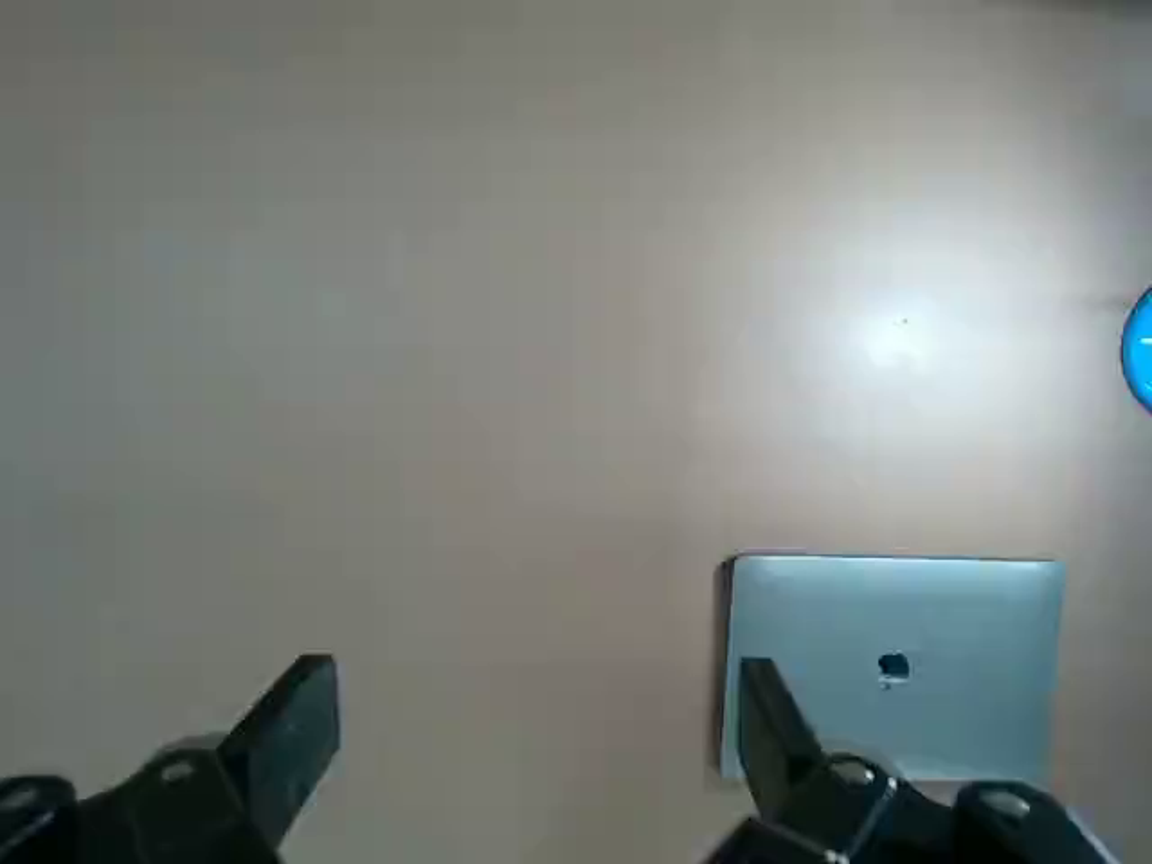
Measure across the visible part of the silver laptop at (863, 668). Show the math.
Physical size ~ 30.3 cm
Opposite edges: (726, 665), (1055, 673)
Size in pixels = sqrt((1055 - 726)**2 + (673 - 665)**2) = 329 px
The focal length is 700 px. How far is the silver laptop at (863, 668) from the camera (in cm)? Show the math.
Depth = focal length * physical size / size in pixels = 700 * 30.3 / 329 = 64.5 cm
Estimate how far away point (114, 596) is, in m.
0.614
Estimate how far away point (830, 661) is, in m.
0.624
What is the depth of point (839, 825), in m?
0.086
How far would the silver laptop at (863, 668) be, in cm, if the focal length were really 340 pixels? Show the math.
Depth = focal length * physical size / size in pixels = 340 * 30.3 / 329 = 31.3 cm
